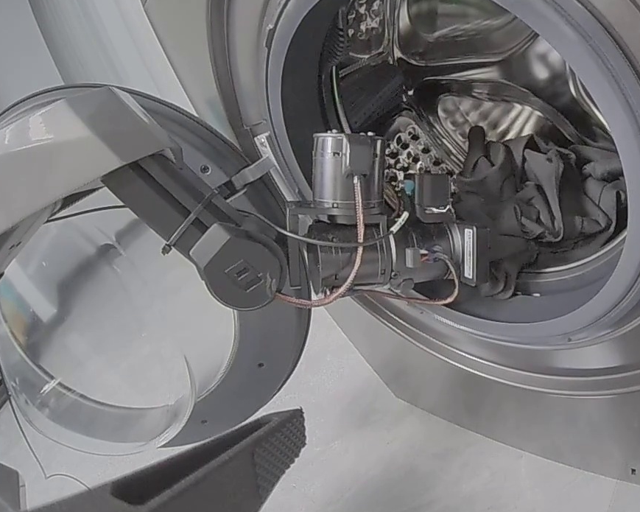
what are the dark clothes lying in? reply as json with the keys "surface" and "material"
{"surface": "washing machine drum", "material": "metal"}

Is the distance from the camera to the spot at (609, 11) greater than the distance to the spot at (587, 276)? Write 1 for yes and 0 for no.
0

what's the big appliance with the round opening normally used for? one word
laundry

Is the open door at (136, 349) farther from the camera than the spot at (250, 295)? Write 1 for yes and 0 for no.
1

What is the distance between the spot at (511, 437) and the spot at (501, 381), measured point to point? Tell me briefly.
I get 187 mm.

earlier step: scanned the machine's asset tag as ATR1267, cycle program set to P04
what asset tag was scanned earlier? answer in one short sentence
the asset tag scanned was ATR1267.

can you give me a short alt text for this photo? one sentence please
a robot arm reaches towards dark clothes inside an open front-loading washing machine.

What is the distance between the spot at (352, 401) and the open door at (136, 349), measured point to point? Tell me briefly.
Approximately 453 mm.

